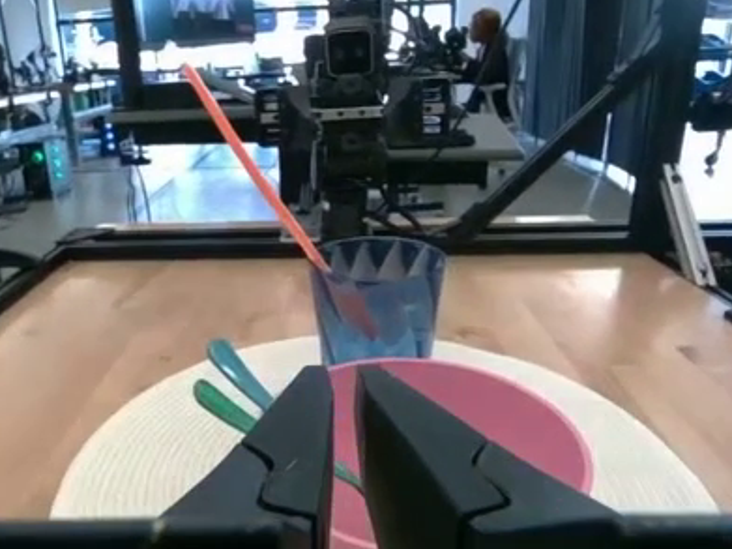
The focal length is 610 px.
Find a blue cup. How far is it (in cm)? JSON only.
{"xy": [377, 293], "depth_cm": 36.0}
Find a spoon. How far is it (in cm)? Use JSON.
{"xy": [219, 405], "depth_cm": 27.8}
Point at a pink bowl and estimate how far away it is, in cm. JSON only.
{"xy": [502, 411], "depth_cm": 31.1}
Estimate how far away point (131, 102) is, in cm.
120.1
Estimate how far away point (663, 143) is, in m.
0.68
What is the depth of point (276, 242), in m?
0.76
